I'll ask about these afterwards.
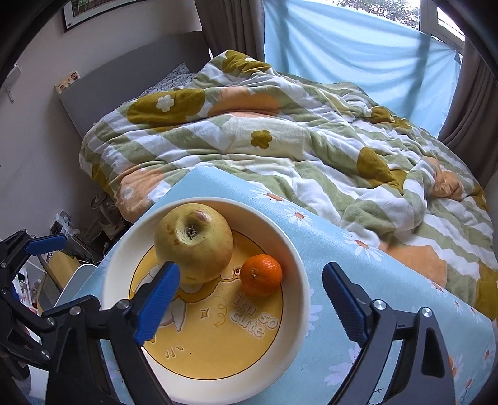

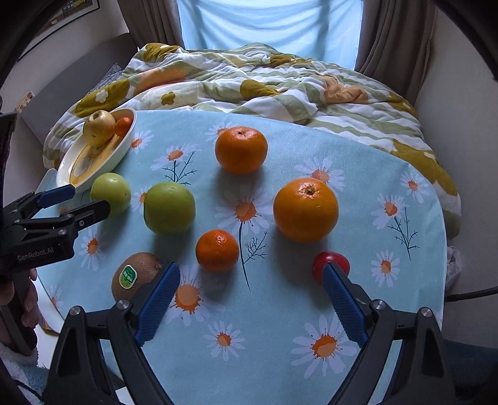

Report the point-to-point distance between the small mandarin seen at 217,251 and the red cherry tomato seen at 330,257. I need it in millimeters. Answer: ~92 millimeters
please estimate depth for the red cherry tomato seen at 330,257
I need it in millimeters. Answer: ~146 millimeters
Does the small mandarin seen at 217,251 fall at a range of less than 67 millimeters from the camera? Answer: No
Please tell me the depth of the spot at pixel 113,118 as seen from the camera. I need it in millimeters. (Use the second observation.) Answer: ~281 millimeters
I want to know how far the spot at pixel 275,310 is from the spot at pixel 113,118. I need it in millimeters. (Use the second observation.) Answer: ~427 millimeters
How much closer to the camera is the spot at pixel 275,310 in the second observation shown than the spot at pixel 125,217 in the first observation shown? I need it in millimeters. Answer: 393 millimeters
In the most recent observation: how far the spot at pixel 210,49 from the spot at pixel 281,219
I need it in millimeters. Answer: ~1398 millimeters
